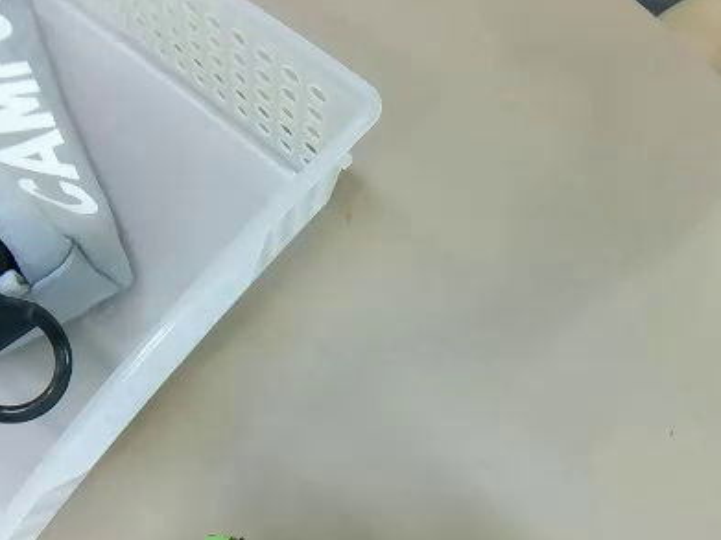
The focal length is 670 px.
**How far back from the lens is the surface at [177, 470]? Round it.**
0.24 m.

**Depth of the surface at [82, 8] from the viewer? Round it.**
0.30 m.

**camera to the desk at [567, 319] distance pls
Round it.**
0.27 m.

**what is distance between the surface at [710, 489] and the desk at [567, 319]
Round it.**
0.10 m.

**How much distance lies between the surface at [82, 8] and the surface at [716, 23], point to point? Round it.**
0.39 m.

